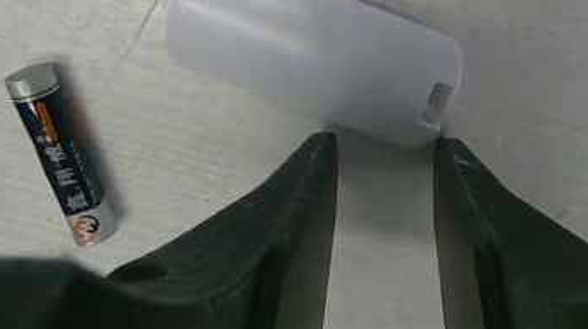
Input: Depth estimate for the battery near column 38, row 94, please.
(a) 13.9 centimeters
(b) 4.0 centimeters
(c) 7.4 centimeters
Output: a
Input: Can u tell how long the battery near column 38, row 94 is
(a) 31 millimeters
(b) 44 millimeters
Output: b
